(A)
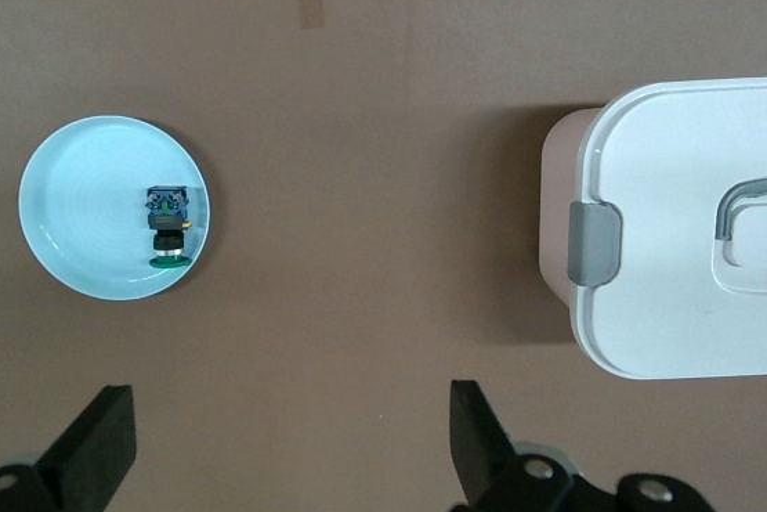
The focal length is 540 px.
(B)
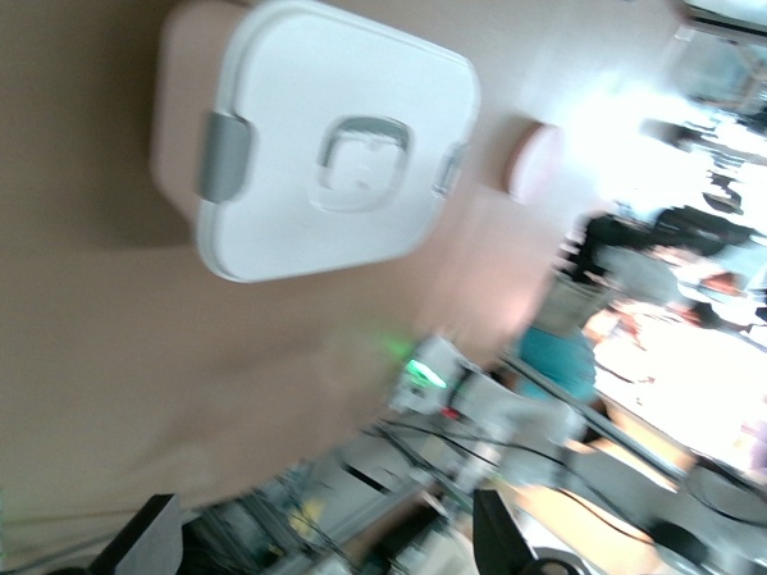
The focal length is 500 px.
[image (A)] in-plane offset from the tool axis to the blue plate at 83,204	left 236 mm / up 14 mm
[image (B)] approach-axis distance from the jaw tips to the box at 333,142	292 mm
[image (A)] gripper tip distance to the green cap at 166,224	378 mm
